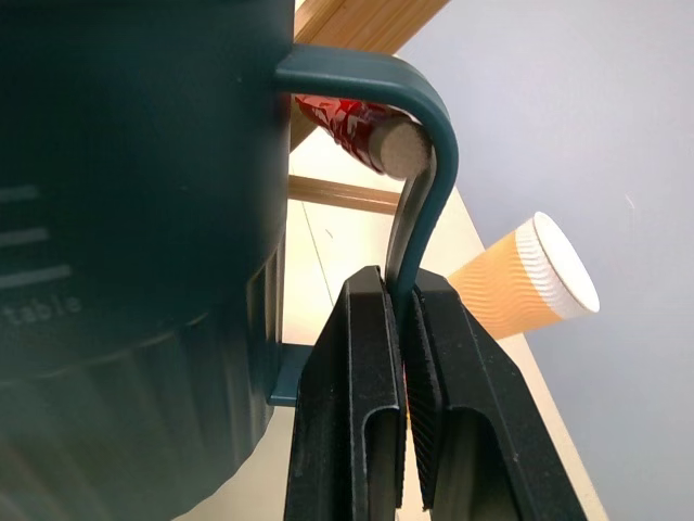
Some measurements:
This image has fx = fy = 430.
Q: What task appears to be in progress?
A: Grasping a container by its handle
Q: Distance of the point at (342, 122) from the lens? Answer in centimeters. Roughly is fine. Say it as you would aloud.
A: seven centimetres
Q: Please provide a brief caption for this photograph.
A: Gripper holding a dark green handle
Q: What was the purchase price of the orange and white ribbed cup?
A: Cannot be determined from the photo
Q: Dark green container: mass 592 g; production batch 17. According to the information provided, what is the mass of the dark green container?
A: The stated mass of the dark green container is 592 g.
